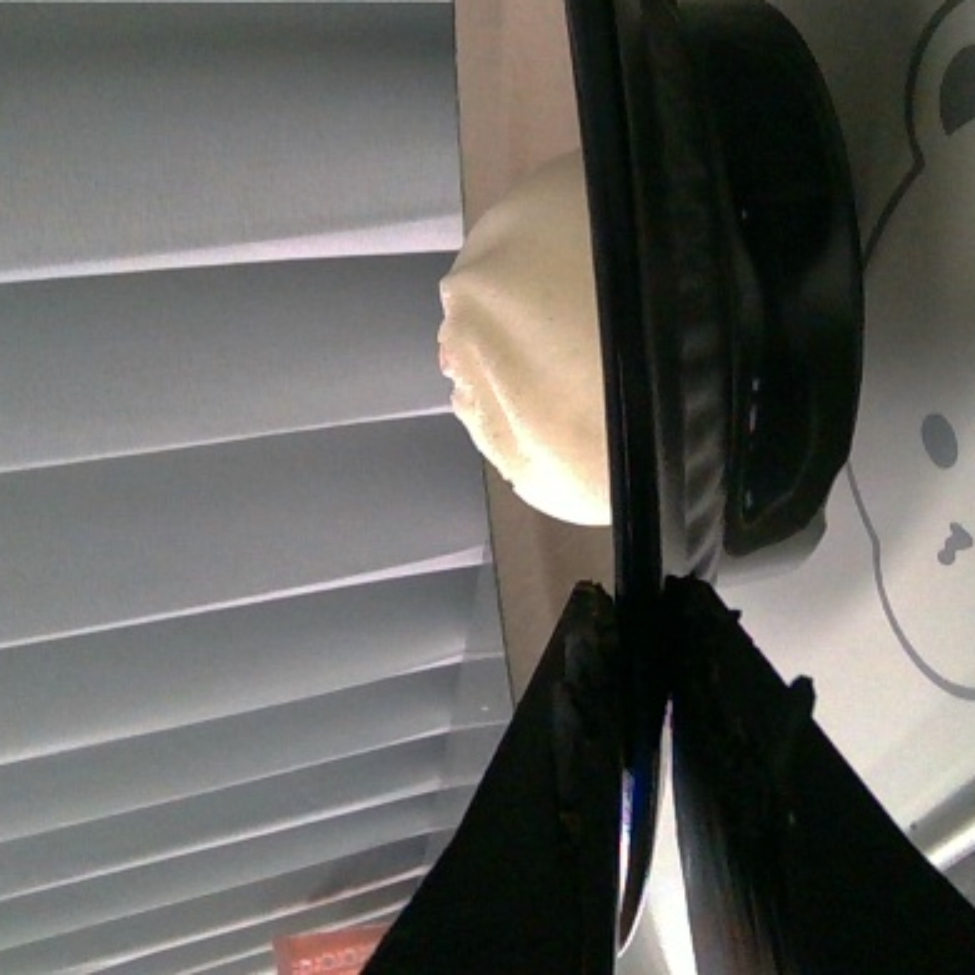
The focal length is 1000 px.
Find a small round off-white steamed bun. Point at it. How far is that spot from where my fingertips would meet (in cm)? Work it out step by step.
Where the fingertips would meet: pixel (611, 610), depth ≈ 10.0 cm
Small round off-white steamed bun: pixel (518, 338), depth ≈ 15.9 cm
Ahead = object depth - fingertip depth = 15.9 - 10.0 = 5.9 cm
Right of the fingertips ≈ -1.0 cm
Down from the fingertips ≈ -3.0 cm
Distance = √(ahead² + right² + down²) = √(5.9² + (-1.0)² + (-3.0)²) = 6.7 cm
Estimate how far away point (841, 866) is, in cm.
6.3
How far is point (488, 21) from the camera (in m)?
0.218
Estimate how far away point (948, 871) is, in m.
0.189
